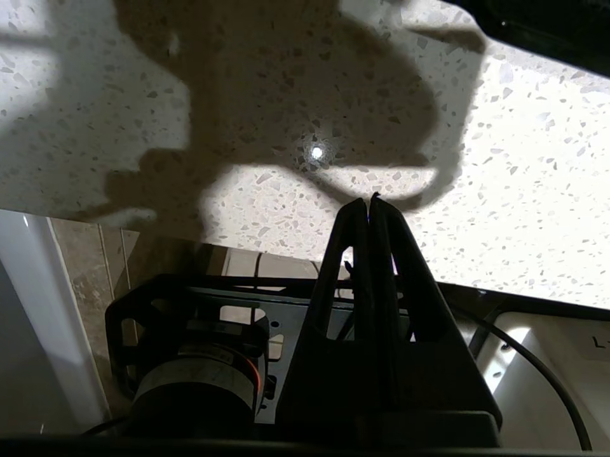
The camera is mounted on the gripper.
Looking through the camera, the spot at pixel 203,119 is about 0.162 metres away.
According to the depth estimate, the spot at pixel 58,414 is 0.959 metres from the camera.
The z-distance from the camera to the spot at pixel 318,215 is 0.192 metres.
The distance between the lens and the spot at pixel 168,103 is 0.158 metres.
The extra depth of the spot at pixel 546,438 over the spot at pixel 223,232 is 0.102 metres.
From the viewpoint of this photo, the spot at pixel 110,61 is 0.149 metres away.
